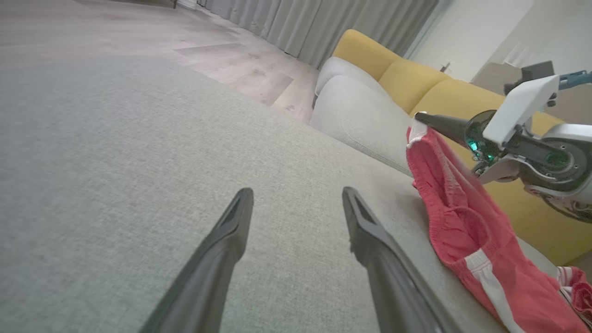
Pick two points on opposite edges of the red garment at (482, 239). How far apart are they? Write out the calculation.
Real span ≈ 8.8 cm
Edge pixels: (448, 267), (508, 219)
Apparent span = √((508 − 448)² + (267 − 219)²) = 77 px
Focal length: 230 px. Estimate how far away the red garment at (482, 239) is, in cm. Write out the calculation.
Distance = focal length × real span / apparent span = 230 × 8.8 / 77 = 26.3 cm
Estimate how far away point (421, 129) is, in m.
0.305
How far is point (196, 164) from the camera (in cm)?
20.7
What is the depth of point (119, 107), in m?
0.225
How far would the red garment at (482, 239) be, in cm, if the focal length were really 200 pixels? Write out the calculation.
Distance = focal length × real span / apparent span = 200 × 8.8 / 77 = 22.9 cm
